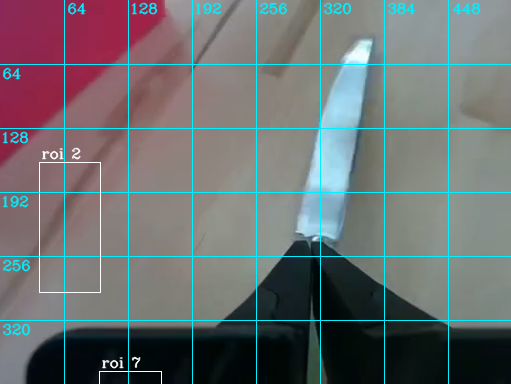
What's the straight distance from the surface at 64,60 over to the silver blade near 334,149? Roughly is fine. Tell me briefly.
Estimated: 126 mm.
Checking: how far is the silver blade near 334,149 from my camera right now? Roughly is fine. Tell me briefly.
It's roughly 149 mm from the lens.
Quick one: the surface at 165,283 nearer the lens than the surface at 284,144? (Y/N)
Y
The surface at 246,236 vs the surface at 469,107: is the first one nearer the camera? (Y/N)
Y
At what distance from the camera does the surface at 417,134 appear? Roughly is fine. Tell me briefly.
It's 156 mm away.
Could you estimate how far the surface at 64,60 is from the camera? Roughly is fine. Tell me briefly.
That's 158 mm.
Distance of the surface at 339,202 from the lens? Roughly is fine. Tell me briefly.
It's about 139 mm away.
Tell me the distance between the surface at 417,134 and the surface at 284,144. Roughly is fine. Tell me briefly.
Approximately 63 mm.
